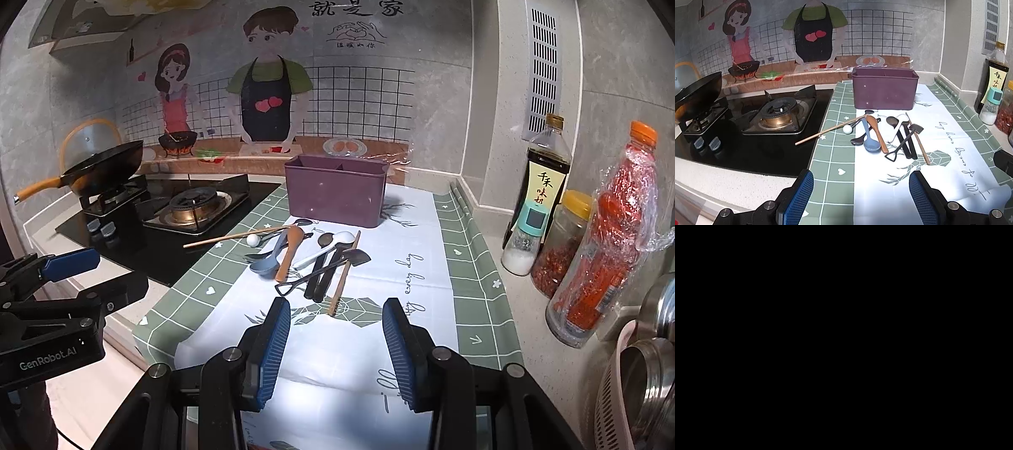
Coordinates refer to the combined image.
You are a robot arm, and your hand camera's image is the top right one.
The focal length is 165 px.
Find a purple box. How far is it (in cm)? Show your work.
Pixel: (884, 93)
Edge pixels: (853, 87), (916, 89)
Size in pixels = √((916 − 853)² + (89 − 87)²) = 63 px
True size ≈ 18.2 cm
Depth = focal length × true size ÷ size in pixels = 165 × 18.2 ÷ 63 = 47.7 cm
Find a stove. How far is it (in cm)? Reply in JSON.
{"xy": [779, 118], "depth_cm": 41.8}
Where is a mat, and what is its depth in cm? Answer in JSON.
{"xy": [954, 161], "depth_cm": 30.9}
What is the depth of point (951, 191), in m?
0.251
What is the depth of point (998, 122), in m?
0.398
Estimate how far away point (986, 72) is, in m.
0.404
